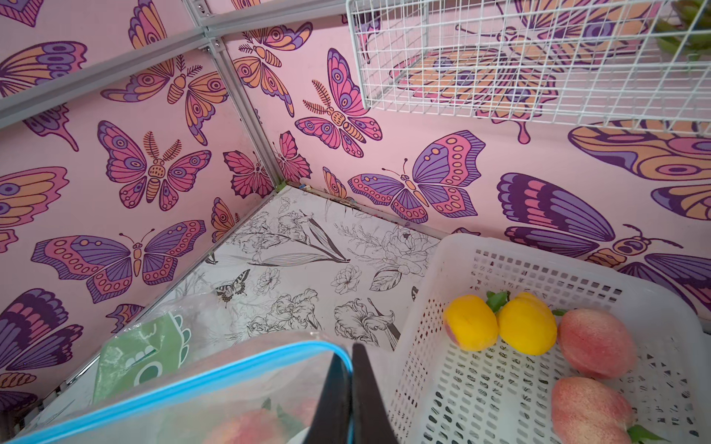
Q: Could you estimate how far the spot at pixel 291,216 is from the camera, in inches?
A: About 26.4 in from the camera.
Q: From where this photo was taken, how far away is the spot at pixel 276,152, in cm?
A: About 76.4 cm from the camera.
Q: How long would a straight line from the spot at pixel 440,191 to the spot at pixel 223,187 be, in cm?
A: Best guess: 57.9 cm.
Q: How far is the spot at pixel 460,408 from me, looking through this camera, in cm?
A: The camera is 33.2 cm from the spot at pixel 460,408.
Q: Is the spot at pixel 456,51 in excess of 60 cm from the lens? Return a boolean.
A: false
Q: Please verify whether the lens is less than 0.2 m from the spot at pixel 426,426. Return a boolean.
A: false
